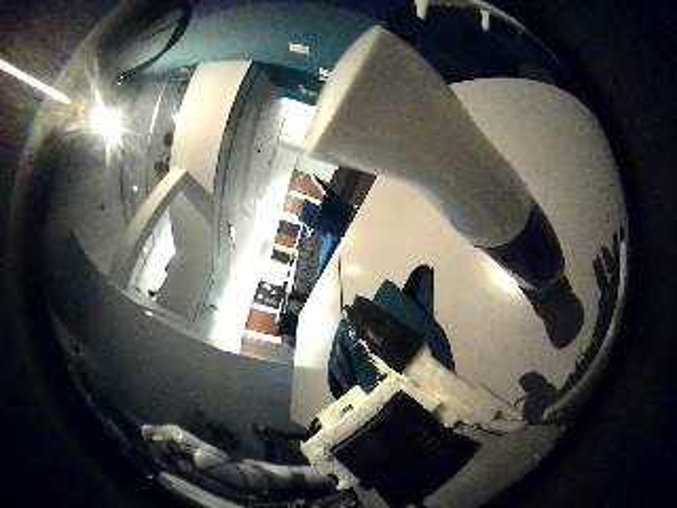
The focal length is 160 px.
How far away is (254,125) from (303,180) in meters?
2.81

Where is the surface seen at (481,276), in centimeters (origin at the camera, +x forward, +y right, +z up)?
(17.3, 20.2, -3.6)

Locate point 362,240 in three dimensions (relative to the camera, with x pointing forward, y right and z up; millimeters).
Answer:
(622, 102, 39)

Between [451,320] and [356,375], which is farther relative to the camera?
[356,375]

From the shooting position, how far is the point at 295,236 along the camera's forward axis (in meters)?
6.44

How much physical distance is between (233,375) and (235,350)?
273.7cm

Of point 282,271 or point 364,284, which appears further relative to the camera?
point 282,271

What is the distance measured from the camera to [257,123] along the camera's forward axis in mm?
3485

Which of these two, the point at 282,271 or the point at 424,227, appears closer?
the point at 424,227

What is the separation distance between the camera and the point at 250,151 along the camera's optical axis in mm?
3887

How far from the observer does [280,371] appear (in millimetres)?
1707

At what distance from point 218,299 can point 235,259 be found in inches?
62.23

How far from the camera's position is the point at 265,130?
3.98 m

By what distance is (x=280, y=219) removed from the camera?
6208mm

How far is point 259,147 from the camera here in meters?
4.15

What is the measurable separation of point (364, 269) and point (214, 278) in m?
5.27

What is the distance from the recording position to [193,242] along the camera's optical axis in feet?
11.01

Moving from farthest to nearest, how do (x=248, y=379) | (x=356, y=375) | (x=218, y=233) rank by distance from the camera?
(x=218, y=233) → (x=248, y=379) → (x=356, y=375)

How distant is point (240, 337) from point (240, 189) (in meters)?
4.26

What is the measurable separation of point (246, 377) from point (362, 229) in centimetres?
224.8

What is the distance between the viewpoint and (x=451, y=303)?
20.6cm

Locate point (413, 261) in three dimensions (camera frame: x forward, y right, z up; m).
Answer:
(0.322, 0.164, -0.024)

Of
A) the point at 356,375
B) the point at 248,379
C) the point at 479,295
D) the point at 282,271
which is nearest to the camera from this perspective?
the point at 479,295
